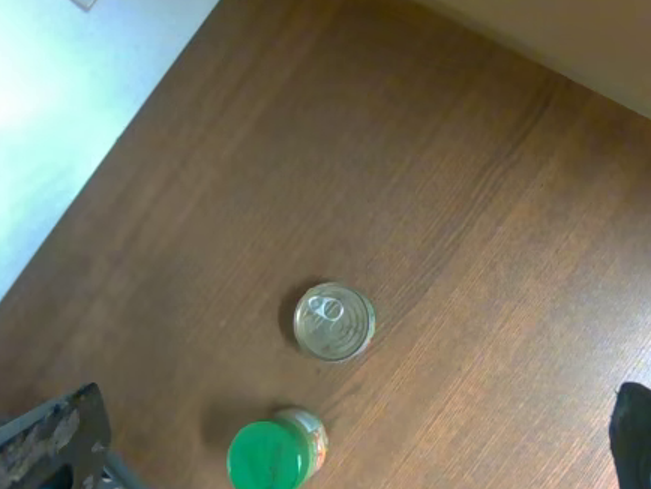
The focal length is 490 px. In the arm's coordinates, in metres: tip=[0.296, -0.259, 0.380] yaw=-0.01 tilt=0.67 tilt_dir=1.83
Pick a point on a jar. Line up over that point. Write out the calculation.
Jar: at (273, 455)
Where the gripper would land: (448, 353)
Gap right in the image ~ -0.141 m
Gap up in the image ~ -0.082 m
Image right, in the arm's axes = (cos(yaw), sin(yaw)) = (cos(-0.01), sin(-0.01)) = (1.000, -0.010)
Image up, in the arm's axes = (-sin(yaw), cos(yaw)) = (0.010, 1.000)
Move = gap right * image right + gap up * image up = -0.141 * (1.000, -0.010) + (-0.082) * (0.010, 1.000) = (-0.142, -0.081) m
Goal = tip + move = (0.296, -0.259) + (-0.142, -0.081) = (0.154, -0.340) m
Length of the move = sqrt((-0.142)**2 + (-0.081)**2) = 0.163 m
Already lined up (within 0.02 m)? 0.163 >= 0.02, so no
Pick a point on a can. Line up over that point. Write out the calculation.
Can: at (335, 323)
Where the gripper would land: (448, 353)
Gap right in the image ~ -0.104 m
Gap up in the image ~ 0.028 m
Image right, in the arm's axes = (cos(yaw), sin(yaw)) = (cos(-0.01), sin(-0.01)) = (1.000, -0.010)
Image up, in the arm's axes = (-sin(yaw), cos(yaw)) = (0.010, 1.000)
Move = gap right * image right + gap up * image up = -0.104 * (1.000, -0.010) + 0.028 * (0.010, 1.000) = (-0.104, 0.029) m
Goal = tip + move = (0.296, -0.259) + (-0.104, 0.029) = (0.192, -0.230) m
Length of the move = sqrt((-0.104)**2 + 0.029**2) = 0.108 m
Already lined up (within 0.02 m)? 0.108 >= 0.02, so no
